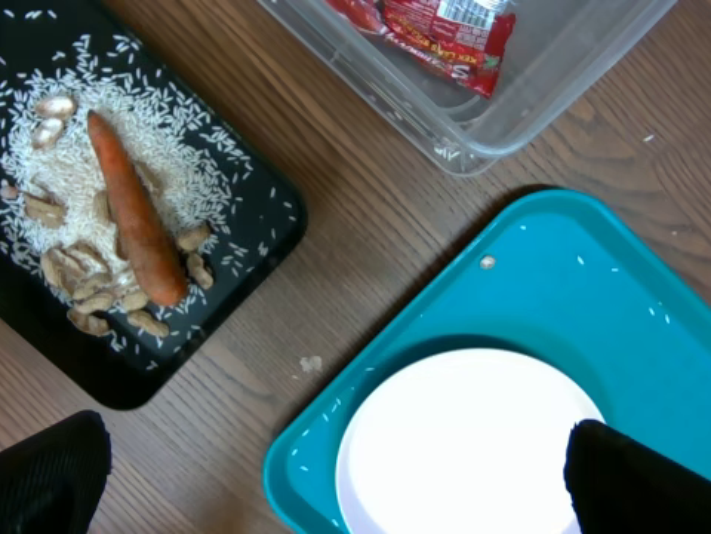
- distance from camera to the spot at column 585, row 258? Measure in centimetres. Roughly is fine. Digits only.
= 32
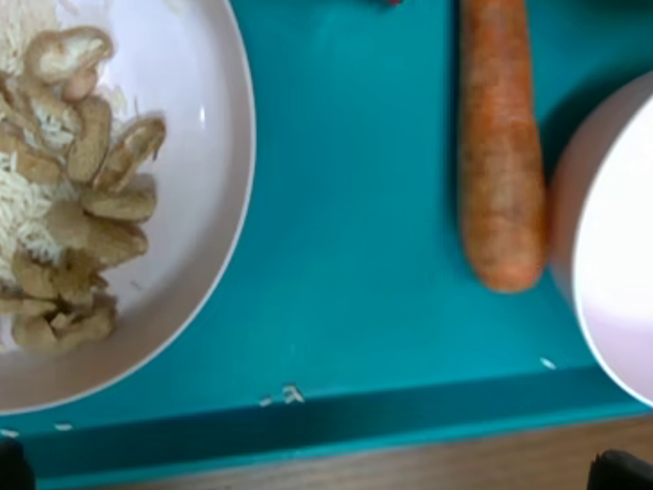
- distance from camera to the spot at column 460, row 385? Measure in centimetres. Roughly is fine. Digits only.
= 23
